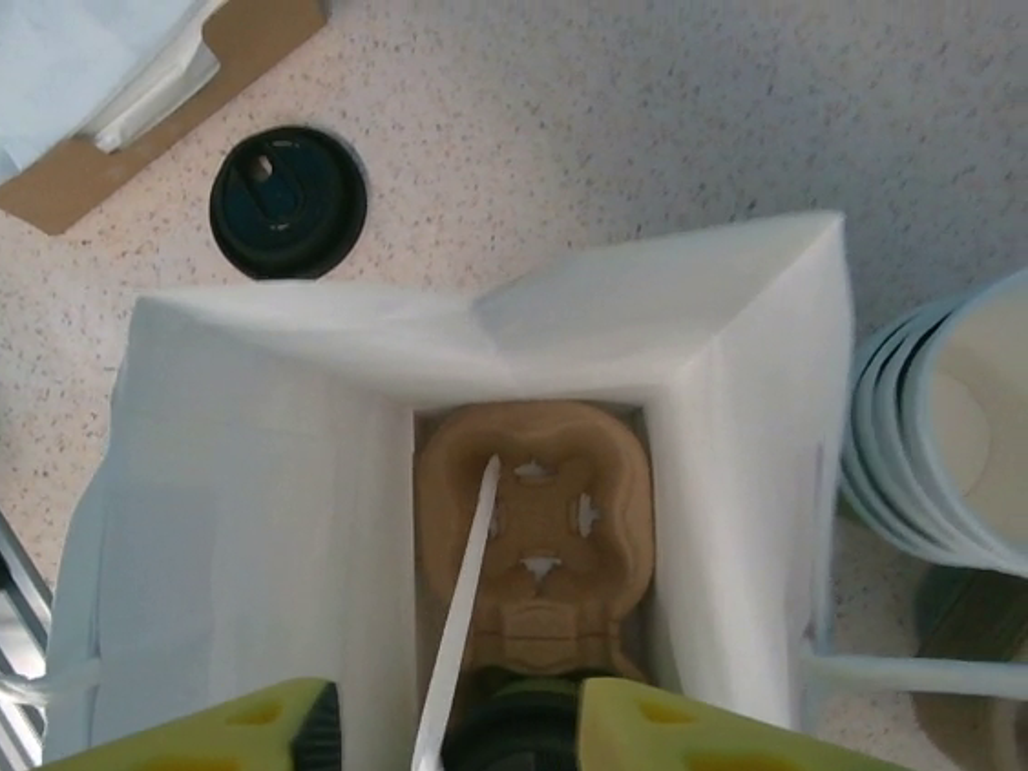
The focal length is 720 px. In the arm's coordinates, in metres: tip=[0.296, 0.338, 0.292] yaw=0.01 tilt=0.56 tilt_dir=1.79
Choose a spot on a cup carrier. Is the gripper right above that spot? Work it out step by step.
Cup carrier: at (535, 532)
Where the gripper would land: (523, 565)
Gap right in the image ≈ 0.006 m
Gap up in the image ≈ 0.015 m
Image right, in the arm's axes = (cos(yaw), sin(yaw)) = (cos(0.01), sin(0.01)) = (1.000, 0.010)
Image up, in the arm's axes = (-sin(yaw), cos(yaw)) = (-0.010, 1.000)
Move = gap right × image right + gap up × image up = 0.006 × (1.000, 0.010) + 0.015 × (-0.010, 1.000) = (0.006, 0.015) m
Target = tip + move = (0.296, 0.338) + (0.006, 0.015) = (0.302, 0.353) m
Length of the move = √(0.006² + 0.015²) = 0.016 m
Lined up (within 0.02 m)? 0.016 < 0.02, so yes
